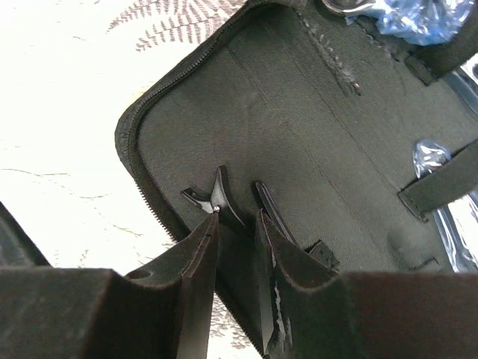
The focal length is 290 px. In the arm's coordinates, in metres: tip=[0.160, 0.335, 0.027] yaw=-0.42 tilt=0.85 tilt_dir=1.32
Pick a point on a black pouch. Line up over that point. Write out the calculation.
Black pouch: pixel (312, 108)
Spot straight below the gripper: (238, 219)
Gap right in the picture ≈ 0.037 m
Gap up in the picture ≈ 0.057 m
Picture right, in the arm's axes = (cos(yaw), sin(yaw)) = (cos(-0.42), sin(-0.42)) = (0.913, -0.408)
Picture up, in the arm's axes = (-sin(yaw), cos(yaw)) = (0.408, 0.913)
Move = gap right · picture right + gap up · picture up = 0.037 · (0.913, -0.408) + 0.057 · (0.408, 0.913) = (0.057, 0.037) m
New position = tip + move = (0.160, 0.335) + (0.057, 0.037) = (0.217, 0.372) m
Length of the move = √(0.057² + 0.037²) = 0.068 m
Lined up already (within 0.02 m)? 0.068 ≥ 0.02, so no
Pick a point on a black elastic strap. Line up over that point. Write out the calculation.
Black elastic strap: pixel (455, 179)
Spot straight below the gripper: (238, 219)
Gap right in the picture ≈ 0.103 m
Gap up in the picture ≈ 0.021 m
Picture right, in the arm's axes = (cos(yaw), sin(yaw)) = (cos(-0.42), sin(-0.42)) = (0.913, -0.408)
Picture up, in the arm's axes = (-sin(yaw), cos(yaw)) = (0.408, 0.913)
Move = gap right · picture right + gap up · picture up = 0.103 · (0.913, -0.408) + 0.021 · (0.408, 0.913) = (0.103, -0.023) m
New position = tip + move = (0.160, 0.335) + (0.103, -0.023) = (0.263, 0.312) m
Length of the move = √(0.103² + (-0.023)²) = 0.106 m
Lined up already (within 0.02 m)? 0.106 ≥ 0.02, so no
